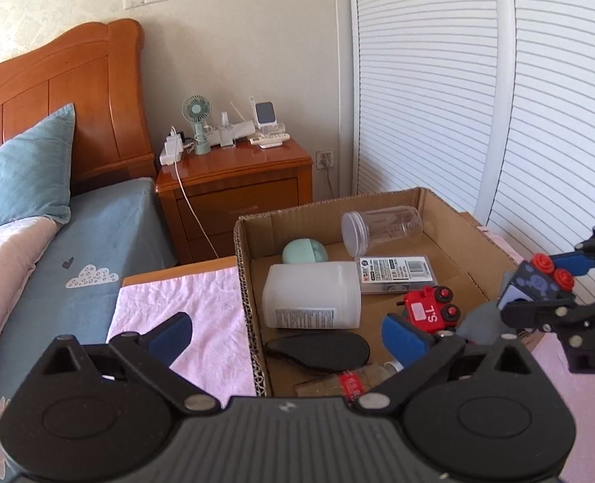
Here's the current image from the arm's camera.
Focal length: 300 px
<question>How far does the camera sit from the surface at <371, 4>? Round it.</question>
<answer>From the lens, the surface at <371, 4> is about 0.80 m away.</answer>
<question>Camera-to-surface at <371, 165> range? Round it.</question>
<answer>The distance from the camera to the surface at <371, 165> comes out to 1.20 m.</answer>
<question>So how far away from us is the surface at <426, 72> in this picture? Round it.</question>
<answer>The distance between the lens and the surface at <426, 72> is 0.71 m.</answer>
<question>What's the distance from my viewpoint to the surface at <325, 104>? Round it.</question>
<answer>The distance from the camera to the surface at <325, 104> is 1.19 m.</answer>
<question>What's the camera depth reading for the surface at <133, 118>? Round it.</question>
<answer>The distance from the camera to the surface at <133, 118> is 0.80 m.</answer>
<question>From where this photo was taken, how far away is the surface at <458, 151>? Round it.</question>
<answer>From the lens, the surface at <458, 151> is about 0.69 m away.</answer>
